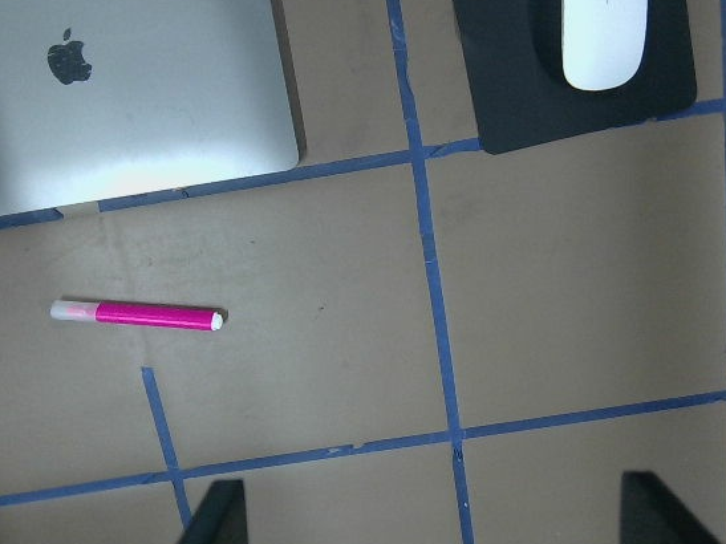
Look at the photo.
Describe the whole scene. A tan surface is marked with a grid of blue lines, and a closed silver laptop rests at the upper left. A white computer mouse sits on a dark pad at the upper right, and a bright pink marker lies on the left. Dark gripper tips are visible along the bottom edge.
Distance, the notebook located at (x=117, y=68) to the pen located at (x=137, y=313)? 188 mm
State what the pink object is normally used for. Writing, drawing or coloring
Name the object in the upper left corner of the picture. A silver Apple laptop
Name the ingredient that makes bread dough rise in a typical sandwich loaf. Yeast
